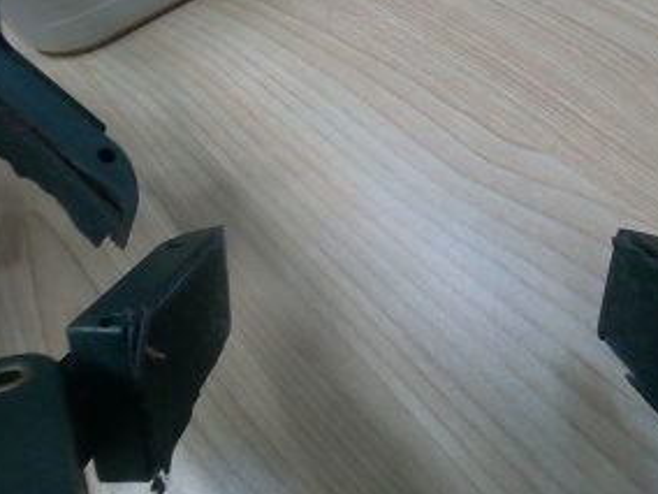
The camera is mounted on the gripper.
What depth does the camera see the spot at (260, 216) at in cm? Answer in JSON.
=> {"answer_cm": 15.0}
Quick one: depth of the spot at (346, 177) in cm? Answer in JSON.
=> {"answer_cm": 15.2}
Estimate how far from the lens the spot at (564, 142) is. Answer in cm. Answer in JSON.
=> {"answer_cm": 14.3}
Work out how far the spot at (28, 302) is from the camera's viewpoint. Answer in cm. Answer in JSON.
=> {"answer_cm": 15.0}
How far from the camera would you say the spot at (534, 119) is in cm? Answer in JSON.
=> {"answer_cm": 15.0}
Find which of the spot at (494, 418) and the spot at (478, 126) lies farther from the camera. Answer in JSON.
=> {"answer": "spot at (478, 126)"}
